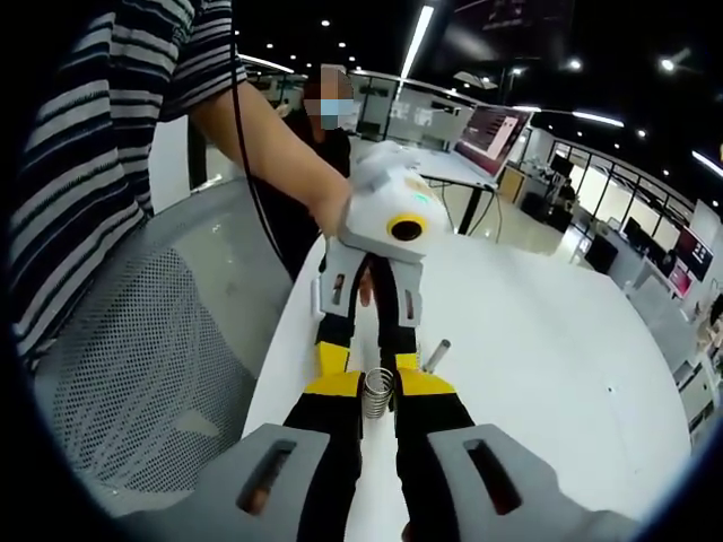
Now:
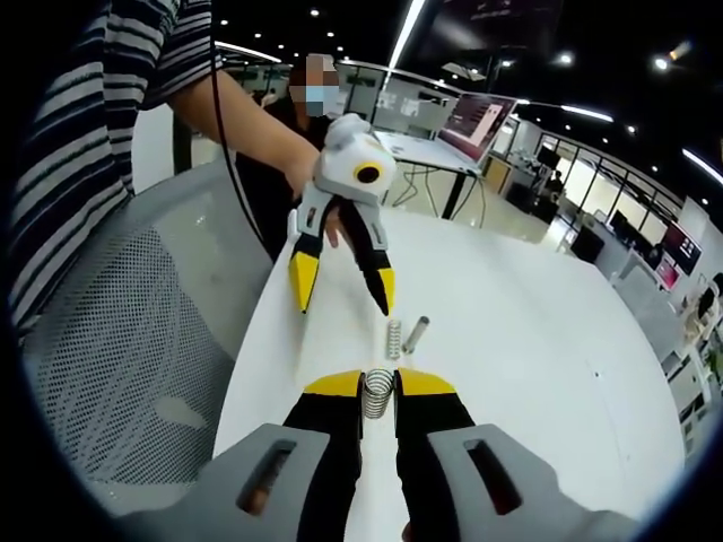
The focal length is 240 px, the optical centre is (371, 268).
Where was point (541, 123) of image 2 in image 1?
[553, 130]
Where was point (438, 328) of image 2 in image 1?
[459, 348]
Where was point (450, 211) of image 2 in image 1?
[466, 225]
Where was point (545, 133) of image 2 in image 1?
[557, 141]
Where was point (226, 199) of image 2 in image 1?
[246, 217]
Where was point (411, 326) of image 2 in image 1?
[432, 349]
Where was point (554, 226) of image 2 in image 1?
[568, 235]
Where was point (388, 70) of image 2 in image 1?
[400, 80]
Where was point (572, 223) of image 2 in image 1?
[585, 231]
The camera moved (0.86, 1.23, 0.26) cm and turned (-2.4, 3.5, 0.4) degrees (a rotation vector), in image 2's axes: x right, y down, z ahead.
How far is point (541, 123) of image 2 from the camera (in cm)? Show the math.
Match in image 1: (553, 130)
Lens distortion: too large to triangulate
Estimated depth ≈ 393.1 cm
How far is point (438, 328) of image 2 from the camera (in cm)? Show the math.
Match in image 1: (459, 348)
Lens distortion: too large to triangulate
Estimated depth ≈ 31.5 cm
